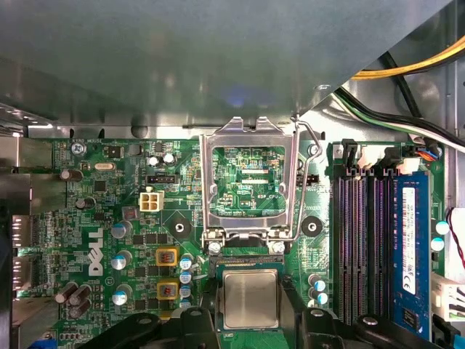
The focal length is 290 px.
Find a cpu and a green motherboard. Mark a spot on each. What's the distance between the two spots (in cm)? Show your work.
Cpu: at (251, 298), depth ≈ 15.4 cm
Green motherboard: at (94, 217), depth ≈ 15.9 cm
Offset in the image plane ≈ 9.6 cm
Depth offset = 15.9 - 15.4 = 0.5 cm
Total distance = √(offset in the image plane² + depth offset²) = √(9.6² + 0.5²) = 9.6 cm
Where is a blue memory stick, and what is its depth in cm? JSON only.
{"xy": [410, 240], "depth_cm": 14.6}
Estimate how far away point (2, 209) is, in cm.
10.2
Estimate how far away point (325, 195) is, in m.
0.17
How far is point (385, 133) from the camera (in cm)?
17.6
